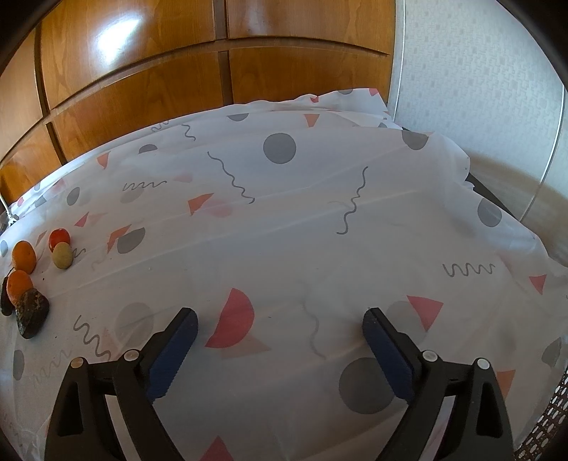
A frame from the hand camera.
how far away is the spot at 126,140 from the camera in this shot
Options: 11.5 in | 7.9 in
11.5 in
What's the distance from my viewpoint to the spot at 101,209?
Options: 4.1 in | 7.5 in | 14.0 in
7.5 in
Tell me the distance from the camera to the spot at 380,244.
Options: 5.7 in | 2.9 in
5.7 in
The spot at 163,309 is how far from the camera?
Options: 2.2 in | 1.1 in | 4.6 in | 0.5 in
4.6 in
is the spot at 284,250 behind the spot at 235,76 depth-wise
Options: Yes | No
No
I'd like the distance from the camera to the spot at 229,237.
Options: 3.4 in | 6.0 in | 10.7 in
6.0 in
